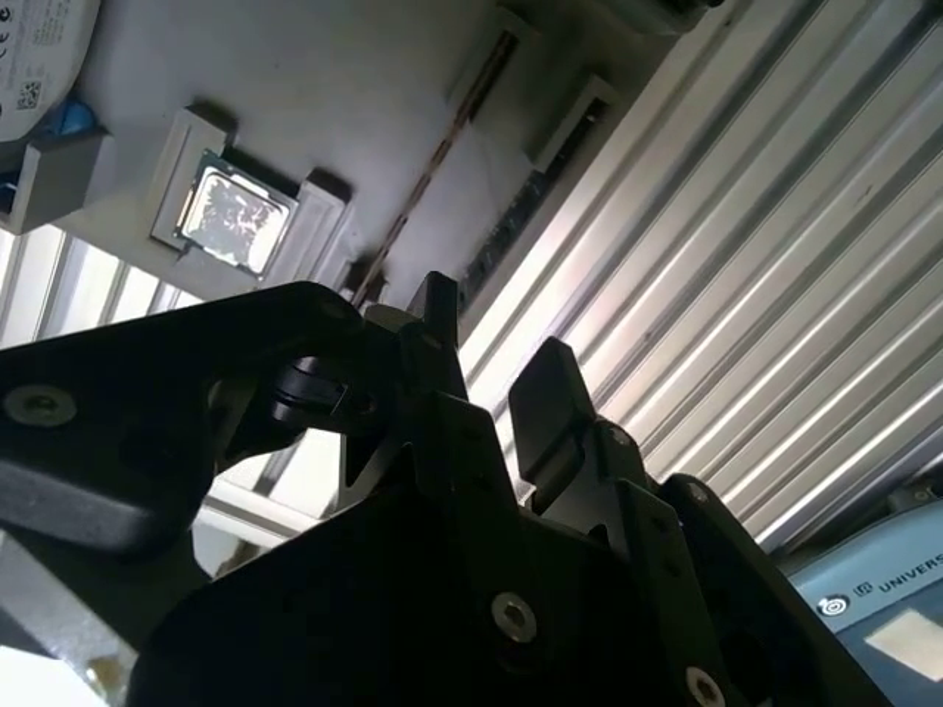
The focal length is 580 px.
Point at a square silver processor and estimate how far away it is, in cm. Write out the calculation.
Pixel: (233, 217)
Edges: (190, 194), (280, 239)
Size in pixels = √((280 - 190)² + (239 - 194)²) = 101 px
True size ≈ 3.5 cm
Distance = focal length · true size / size in pixels = 580 · 3.5 / 101 = 20.1 cm
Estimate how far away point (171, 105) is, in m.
0.21
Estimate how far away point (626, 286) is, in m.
0.25
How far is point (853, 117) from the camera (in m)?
0.22
